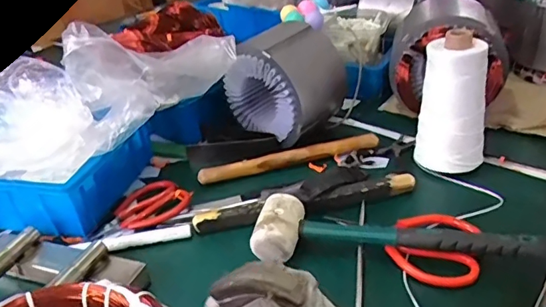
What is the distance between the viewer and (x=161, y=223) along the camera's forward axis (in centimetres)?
59.9

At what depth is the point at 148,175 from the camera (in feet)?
2.274

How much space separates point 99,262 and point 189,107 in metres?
0.260

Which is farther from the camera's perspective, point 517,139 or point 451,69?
point 517,139

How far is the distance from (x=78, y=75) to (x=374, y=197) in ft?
1.228

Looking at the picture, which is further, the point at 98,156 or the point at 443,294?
the point at 98,156

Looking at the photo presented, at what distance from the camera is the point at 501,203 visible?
0.565 m

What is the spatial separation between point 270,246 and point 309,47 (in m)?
0.307

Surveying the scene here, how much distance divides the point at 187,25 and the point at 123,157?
23.6cm

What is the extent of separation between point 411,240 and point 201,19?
0.480 meters

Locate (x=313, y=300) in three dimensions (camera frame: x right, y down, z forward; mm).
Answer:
(20, 74, 253)

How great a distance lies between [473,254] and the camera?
0.494m

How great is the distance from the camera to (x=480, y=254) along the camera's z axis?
0.489 meters

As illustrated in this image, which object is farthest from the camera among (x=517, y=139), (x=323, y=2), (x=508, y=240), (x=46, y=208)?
(x=323, y=2)

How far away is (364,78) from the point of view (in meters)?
0.761

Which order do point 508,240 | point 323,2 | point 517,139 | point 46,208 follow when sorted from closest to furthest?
point 508,240 → point 46,208 → point 517,139 → point 323,2

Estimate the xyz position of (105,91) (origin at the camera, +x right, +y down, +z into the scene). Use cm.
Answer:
(-19.6, -7.3, 59.0)

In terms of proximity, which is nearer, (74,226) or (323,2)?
(74,226)

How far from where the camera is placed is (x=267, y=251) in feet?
1.692

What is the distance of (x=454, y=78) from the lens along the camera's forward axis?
58.4cm

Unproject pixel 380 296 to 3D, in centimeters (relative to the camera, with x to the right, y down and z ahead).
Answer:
(10.0, 13.3, 46.9)

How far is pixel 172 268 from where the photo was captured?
584 millimetres
